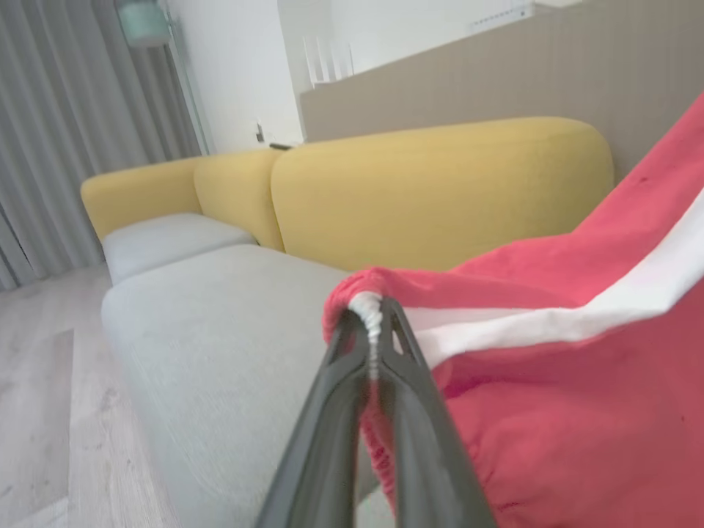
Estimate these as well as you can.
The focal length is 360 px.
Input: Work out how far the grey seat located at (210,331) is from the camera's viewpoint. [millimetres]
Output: 745 mm
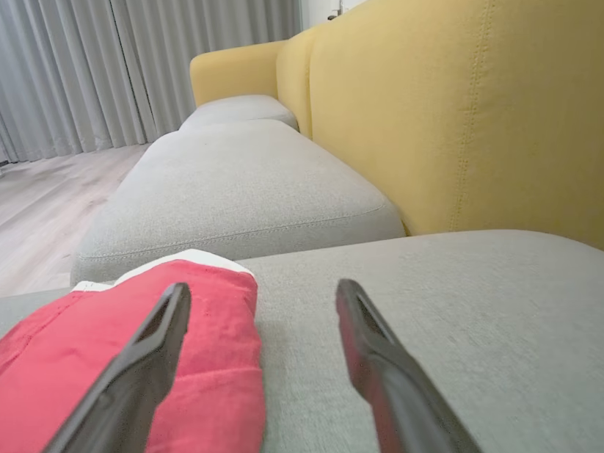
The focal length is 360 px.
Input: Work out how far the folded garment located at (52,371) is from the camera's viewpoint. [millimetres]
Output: 177 mm
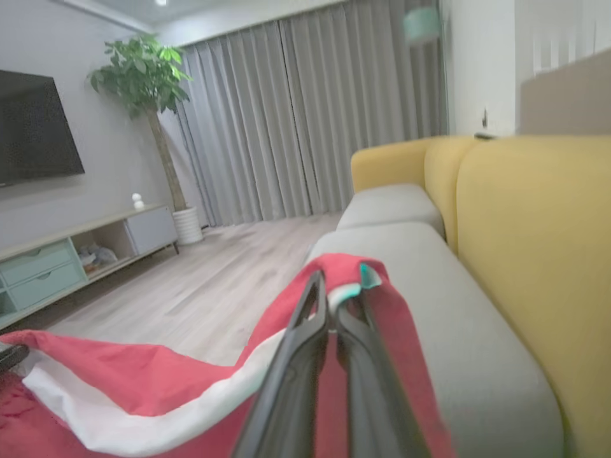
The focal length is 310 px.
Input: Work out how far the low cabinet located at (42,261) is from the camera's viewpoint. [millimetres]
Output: 1944 mm
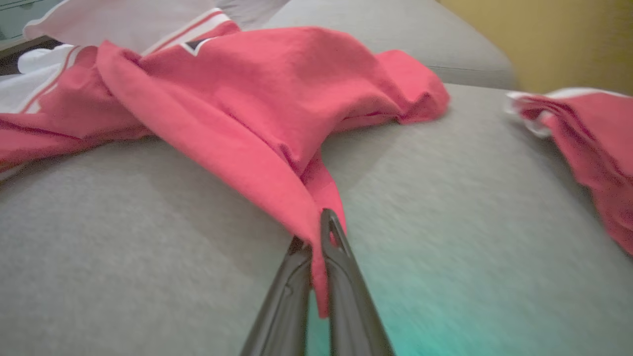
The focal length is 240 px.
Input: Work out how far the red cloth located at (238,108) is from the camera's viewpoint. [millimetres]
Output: 136 mm
